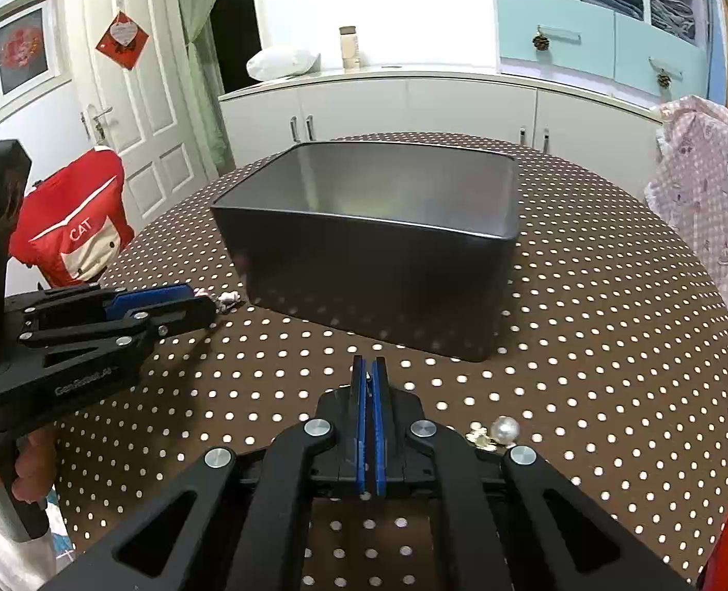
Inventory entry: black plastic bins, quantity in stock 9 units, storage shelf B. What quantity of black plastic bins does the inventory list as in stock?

The inventory lists 9 units in stock.

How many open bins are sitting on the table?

One

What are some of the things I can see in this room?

Black bin, polka-dot tablecloth, grippers, white cabinets, door, pearl trinket

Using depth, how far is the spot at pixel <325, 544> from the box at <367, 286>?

10.4cm

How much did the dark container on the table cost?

Can't tell from the photo

